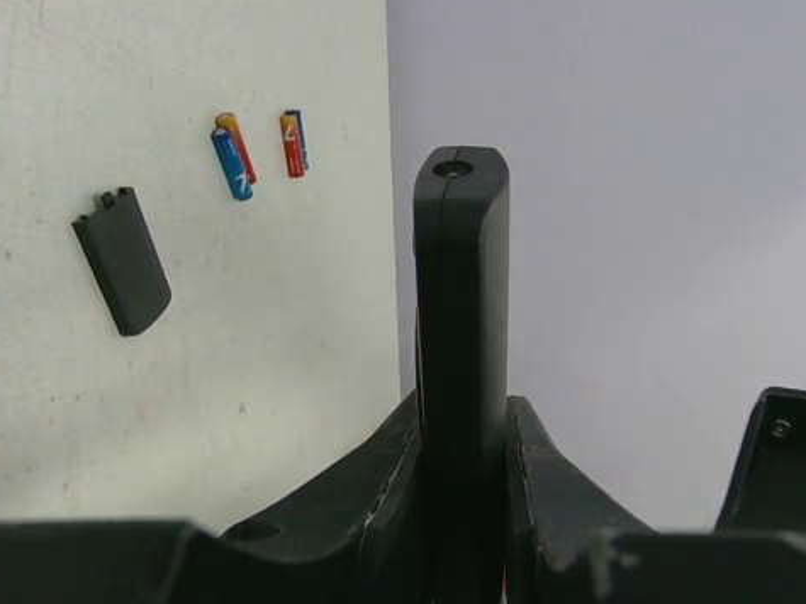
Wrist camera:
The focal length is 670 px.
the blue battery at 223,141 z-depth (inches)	14.6
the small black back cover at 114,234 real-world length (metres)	0.058
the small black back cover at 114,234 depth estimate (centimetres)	27.5
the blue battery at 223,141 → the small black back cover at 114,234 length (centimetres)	11.6
